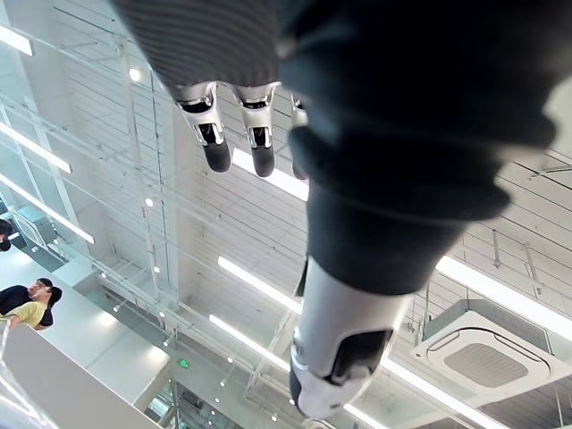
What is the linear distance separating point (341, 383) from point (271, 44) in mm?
89

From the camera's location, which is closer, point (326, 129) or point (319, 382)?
point (326, 129)

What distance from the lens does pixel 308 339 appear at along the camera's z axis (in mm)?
73

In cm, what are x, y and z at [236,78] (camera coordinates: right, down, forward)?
(-1.7, -4.3, 8.2)

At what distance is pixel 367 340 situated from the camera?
0.223 ft

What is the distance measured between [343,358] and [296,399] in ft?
0.135

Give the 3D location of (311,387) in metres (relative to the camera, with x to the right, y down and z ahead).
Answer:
(0.005, 0.048, 0.080)

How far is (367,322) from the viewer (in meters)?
0.065

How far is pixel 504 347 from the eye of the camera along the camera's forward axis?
1765 mm

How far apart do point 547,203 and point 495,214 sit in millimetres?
2041

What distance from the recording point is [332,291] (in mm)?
63

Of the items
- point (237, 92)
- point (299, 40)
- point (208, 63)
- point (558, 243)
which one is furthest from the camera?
point (558, 243)

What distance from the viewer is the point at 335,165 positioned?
49mm

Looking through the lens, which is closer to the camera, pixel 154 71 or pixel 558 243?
pixel 154 71

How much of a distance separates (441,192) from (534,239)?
2165mm

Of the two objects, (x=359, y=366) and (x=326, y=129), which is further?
(x=359, y=366)

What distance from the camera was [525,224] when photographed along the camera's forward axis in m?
1.634

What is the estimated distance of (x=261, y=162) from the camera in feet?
0.671

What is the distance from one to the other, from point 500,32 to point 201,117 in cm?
11.4

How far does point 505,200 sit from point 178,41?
0.077 metres

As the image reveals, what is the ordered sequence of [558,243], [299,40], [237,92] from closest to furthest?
[299,40], [237,92], [558,243]

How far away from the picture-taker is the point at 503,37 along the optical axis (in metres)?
0.035

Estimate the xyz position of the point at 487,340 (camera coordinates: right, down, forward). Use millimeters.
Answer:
(1259, 764, 1767)
